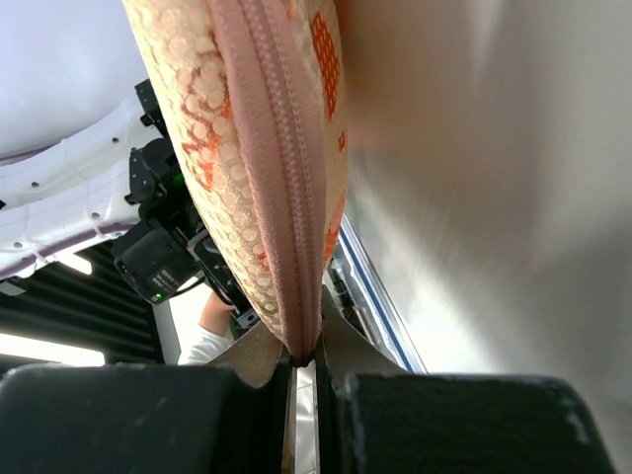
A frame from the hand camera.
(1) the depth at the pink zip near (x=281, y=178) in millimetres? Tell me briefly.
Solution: Depth: 71 mm.
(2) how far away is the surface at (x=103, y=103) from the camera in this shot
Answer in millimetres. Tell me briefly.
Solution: Looks like 790 mm.
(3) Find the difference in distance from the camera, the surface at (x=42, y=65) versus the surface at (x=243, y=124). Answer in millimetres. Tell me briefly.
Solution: It's 621 mm farther away.
